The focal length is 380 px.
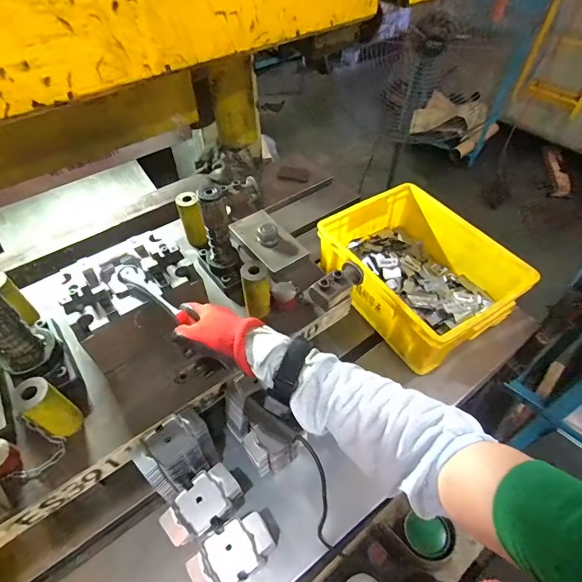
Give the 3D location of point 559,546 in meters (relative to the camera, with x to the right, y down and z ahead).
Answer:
(0.180, 0.171, 0.254)

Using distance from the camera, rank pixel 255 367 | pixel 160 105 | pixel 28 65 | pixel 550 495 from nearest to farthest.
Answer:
pixel 28 65 → pixel 550 495 → pixel 160 105 → pixel 255 367

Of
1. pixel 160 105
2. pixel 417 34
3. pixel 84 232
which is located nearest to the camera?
pixel 160 105

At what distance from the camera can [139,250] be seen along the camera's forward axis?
57.2cm

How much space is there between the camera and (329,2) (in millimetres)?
168

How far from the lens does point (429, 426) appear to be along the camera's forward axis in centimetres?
35.0

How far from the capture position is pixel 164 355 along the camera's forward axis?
572mm

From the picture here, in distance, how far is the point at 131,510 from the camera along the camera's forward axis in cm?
57.2

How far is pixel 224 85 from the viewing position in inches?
13.14

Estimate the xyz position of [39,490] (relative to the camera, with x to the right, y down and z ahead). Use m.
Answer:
(-0.305, 0.241, 0.458)

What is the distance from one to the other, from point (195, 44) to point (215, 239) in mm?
466

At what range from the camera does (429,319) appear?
0.685 metres

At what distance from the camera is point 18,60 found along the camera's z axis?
0.116m

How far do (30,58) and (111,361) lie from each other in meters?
0.486

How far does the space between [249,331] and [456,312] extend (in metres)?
0.433

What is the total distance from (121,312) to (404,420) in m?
0.381

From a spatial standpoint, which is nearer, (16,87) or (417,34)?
(16,87)

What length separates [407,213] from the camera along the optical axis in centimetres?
88.8

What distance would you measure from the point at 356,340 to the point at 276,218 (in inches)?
16.88

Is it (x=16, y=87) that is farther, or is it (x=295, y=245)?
(x=295, y=245)

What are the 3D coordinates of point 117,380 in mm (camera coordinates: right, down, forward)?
(-248, 128, 541)

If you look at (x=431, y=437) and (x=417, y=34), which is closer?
(x=431, y=437)

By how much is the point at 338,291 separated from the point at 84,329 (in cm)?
37.4
